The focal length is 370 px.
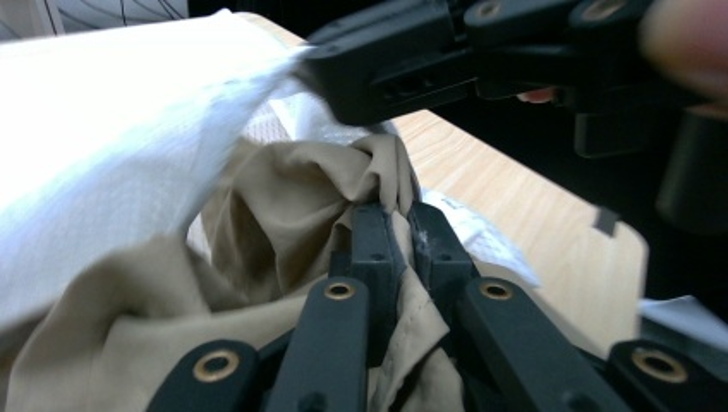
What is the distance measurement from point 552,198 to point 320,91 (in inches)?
14.93

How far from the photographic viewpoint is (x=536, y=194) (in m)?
0.406

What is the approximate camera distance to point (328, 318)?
63 millimetres

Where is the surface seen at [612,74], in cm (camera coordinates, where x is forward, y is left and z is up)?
(7.3, -4.9, 2.6)

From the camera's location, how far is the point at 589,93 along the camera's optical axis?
7.7 centimetres

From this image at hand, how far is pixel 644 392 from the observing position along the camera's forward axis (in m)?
0.049

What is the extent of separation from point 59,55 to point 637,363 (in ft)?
1.594

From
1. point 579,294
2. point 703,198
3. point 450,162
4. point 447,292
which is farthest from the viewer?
point 450,162

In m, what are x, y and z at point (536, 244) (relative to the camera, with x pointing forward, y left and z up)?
(0.345, -0.161, -0.036)

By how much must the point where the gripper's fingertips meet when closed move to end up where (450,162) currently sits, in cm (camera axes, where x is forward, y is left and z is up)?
(29.5, -8.5, 5.6)

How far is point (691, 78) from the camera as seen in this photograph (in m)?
0.064

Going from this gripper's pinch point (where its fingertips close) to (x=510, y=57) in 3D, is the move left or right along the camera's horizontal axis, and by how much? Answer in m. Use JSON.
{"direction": "right", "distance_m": 0.023}

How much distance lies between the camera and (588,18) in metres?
0.072

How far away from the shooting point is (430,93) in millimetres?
95

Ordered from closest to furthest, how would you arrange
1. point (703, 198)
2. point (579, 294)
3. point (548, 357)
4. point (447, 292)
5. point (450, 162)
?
1. point (548, 357)
2. point (447, 292)
3. point (703, 198)
4. point (579, 294)
5. point (450, 162)

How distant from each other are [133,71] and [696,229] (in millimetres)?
451

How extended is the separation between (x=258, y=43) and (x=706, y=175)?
0.492 meters

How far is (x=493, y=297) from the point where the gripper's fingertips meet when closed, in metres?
0.049

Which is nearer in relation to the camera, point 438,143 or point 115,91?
point 115,91

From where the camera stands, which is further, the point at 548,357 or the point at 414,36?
the point at 414,36

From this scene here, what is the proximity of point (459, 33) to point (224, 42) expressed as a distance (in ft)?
1.508

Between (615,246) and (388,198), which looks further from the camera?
(615,246)

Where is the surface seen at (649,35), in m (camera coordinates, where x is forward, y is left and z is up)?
(0.065, -0.051, 0.030)

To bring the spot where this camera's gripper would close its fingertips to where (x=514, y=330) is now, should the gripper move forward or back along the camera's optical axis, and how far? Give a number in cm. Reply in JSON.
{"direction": "back", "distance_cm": 5.4}

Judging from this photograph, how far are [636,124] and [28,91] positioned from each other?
42.2 cm

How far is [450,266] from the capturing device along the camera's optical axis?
75 mm

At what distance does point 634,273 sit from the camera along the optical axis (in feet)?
1.153
